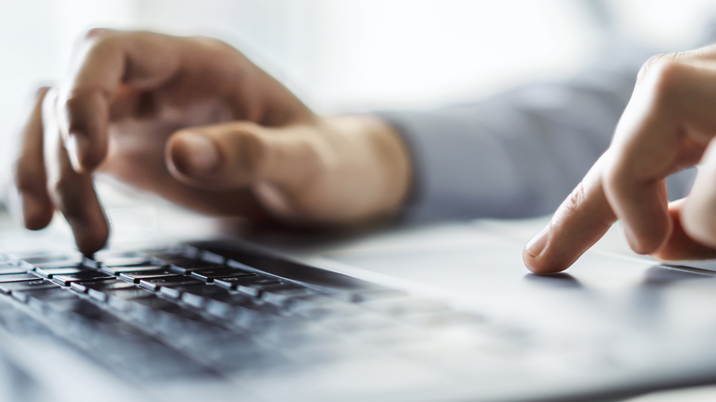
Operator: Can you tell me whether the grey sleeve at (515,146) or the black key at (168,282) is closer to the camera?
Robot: black key
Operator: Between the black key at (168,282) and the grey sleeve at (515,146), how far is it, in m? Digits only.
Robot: 0.25
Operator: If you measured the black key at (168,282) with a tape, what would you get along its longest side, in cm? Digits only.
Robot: 2
